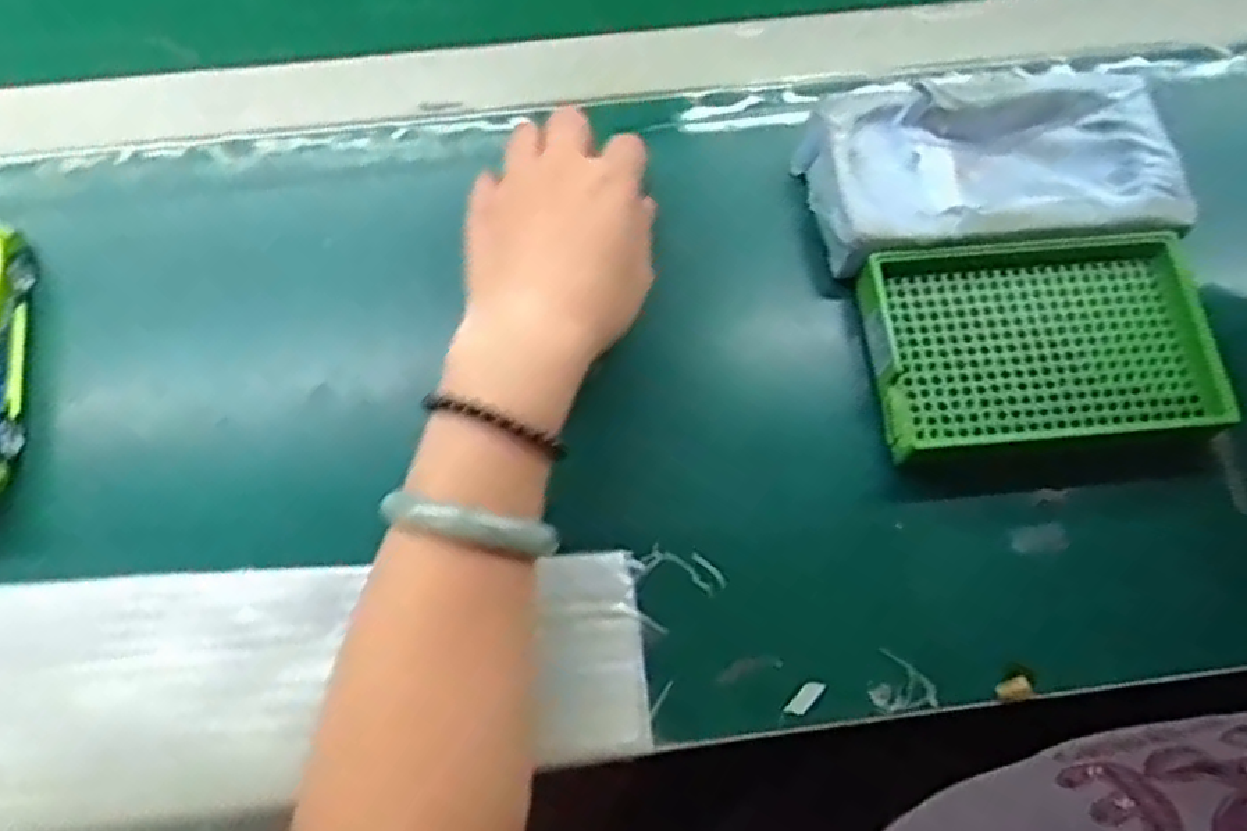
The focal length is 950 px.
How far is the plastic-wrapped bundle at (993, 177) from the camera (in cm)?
43.4
